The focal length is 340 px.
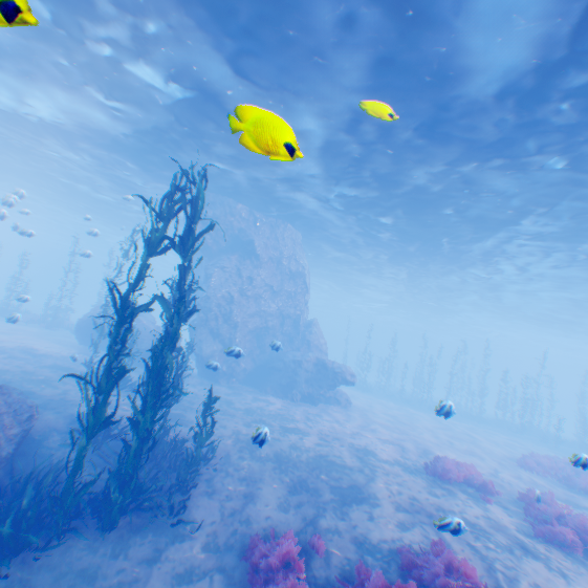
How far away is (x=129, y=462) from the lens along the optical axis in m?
8.15

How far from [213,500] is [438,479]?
340 inches

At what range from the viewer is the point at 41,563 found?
6.73 metres

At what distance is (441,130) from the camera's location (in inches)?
491

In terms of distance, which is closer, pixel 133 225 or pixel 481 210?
pixel 481 210

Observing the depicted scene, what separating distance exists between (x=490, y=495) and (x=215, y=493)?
10.0 meters

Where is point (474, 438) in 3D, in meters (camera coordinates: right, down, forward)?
(12.70, 10.17, 23.67)

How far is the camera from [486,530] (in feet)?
30.8

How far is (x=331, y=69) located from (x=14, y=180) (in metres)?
37.3

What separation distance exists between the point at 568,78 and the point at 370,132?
630cm

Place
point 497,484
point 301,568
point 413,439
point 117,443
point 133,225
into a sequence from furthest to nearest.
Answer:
1. point 133,225
2. point 413,439
3. point 497,484
4. point 117,443
5. point 301,568

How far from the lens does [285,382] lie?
22688 millimetres

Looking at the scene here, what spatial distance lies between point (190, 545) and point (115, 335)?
510 centimetres

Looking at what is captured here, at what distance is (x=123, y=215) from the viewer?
37217 mm

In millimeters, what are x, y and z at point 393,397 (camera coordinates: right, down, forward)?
(11225, 11667, 37867)

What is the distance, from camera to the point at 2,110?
758 inches

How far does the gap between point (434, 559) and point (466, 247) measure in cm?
2049

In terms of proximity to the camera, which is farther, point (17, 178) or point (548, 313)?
point (548, 313)

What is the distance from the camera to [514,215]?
17.3 metres

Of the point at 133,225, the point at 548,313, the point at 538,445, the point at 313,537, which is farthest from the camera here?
the point at 133,225

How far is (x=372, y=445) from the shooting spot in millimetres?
15442

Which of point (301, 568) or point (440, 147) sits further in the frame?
point (440, 147)

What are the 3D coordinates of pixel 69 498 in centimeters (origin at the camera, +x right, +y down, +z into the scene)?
(-478, 435, 726)
